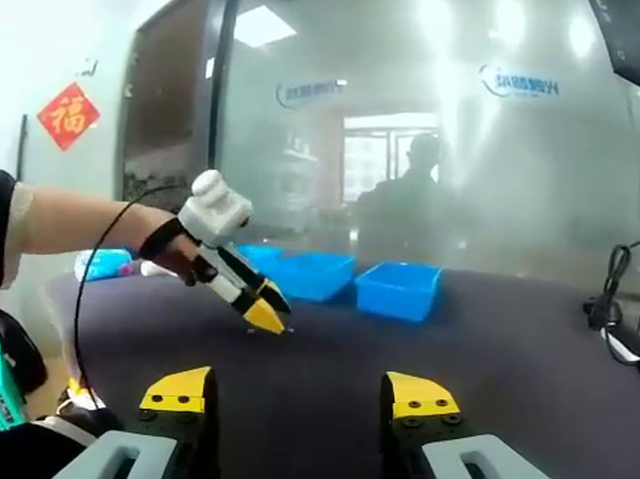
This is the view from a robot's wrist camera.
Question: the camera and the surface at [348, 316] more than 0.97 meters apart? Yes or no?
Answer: no

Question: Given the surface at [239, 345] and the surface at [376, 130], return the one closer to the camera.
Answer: the surface at [239, 345]

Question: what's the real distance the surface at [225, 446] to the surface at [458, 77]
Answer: approximately 0.866 meters

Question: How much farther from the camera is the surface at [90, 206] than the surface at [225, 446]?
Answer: approximately 0.094 meters

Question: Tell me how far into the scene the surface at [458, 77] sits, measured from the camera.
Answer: approximately 0.606 meters

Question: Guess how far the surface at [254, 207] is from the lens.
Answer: approximately 0.959 meters

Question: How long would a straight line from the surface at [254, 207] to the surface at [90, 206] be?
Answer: approximately 0.716 meters

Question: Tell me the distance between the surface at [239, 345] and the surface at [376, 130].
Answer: approximately 0.657 meters

